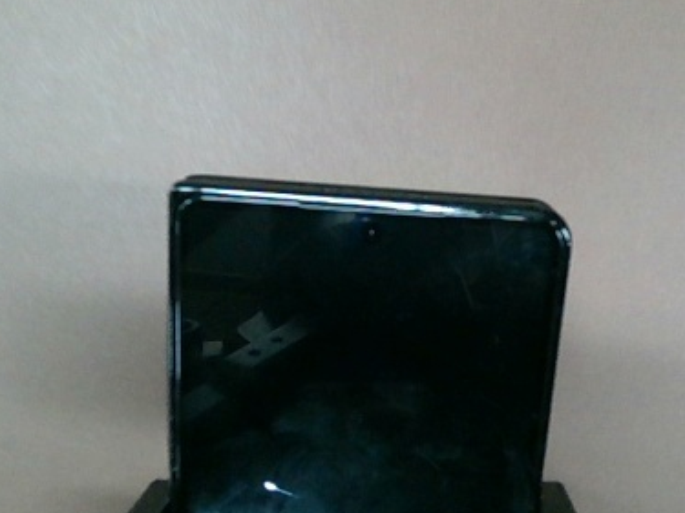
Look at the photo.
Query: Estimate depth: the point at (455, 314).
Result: roughly 4.8 in
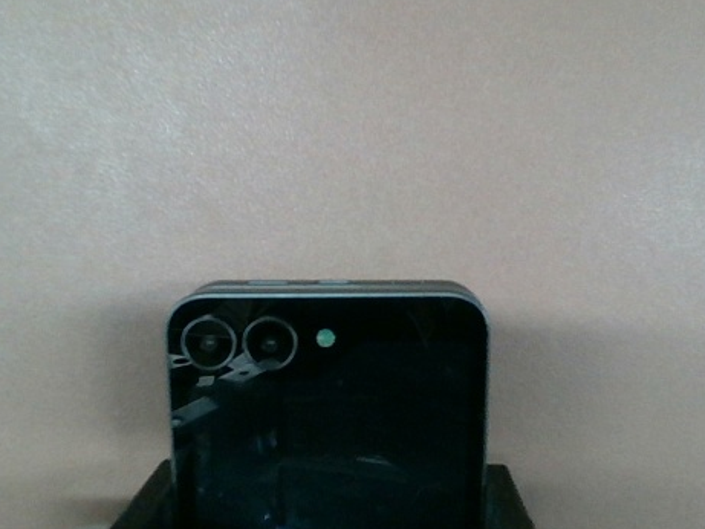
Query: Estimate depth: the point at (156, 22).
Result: roughly 5.8 in
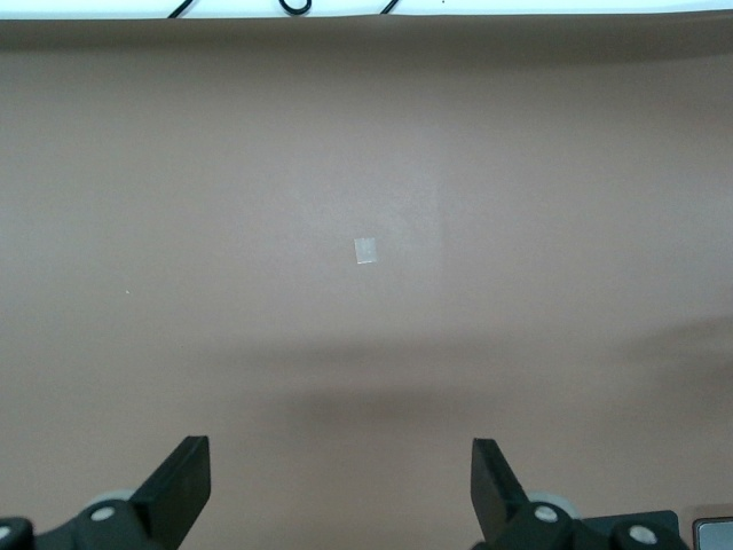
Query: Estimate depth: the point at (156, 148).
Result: roughly 21.1 in
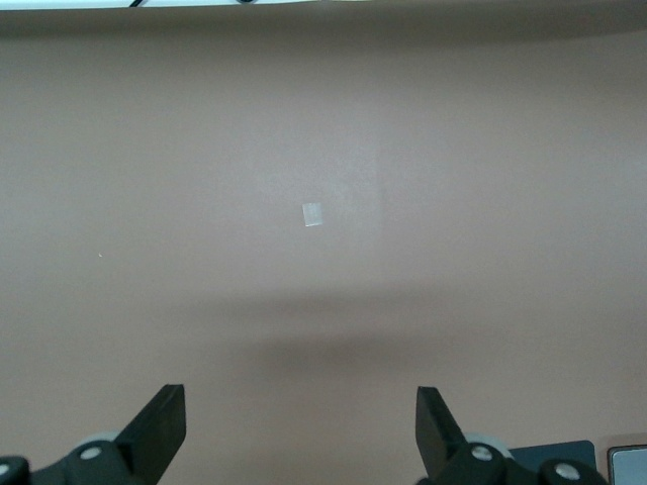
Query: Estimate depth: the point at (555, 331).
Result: roughly 21.4 in
